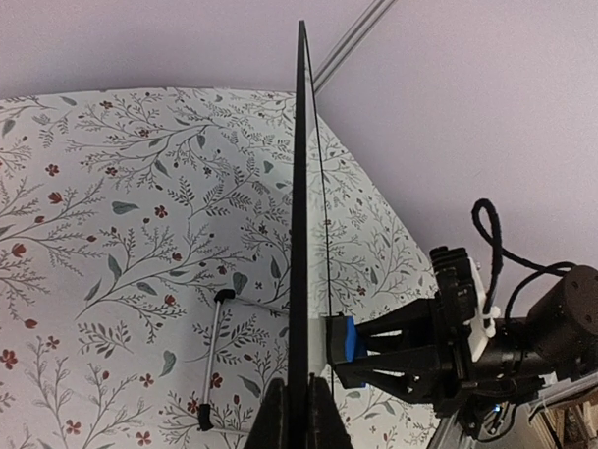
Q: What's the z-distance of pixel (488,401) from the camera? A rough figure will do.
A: 49 centimeters.
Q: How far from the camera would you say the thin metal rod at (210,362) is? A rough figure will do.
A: 31 centimeters.
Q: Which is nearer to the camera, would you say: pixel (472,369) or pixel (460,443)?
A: Pixel (472,369).
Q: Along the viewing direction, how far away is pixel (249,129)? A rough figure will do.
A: 57 centimeters.
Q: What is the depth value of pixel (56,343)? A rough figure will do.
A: 23 centimeters.
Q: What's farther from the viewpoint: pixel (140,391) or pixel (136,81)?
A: Pixel (136,81).
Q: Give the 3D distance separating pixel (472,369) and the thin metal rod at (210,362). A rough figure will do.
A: 24 centimeters.
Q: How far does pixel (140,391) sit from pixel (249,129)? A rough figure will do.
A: 45 centimeters.
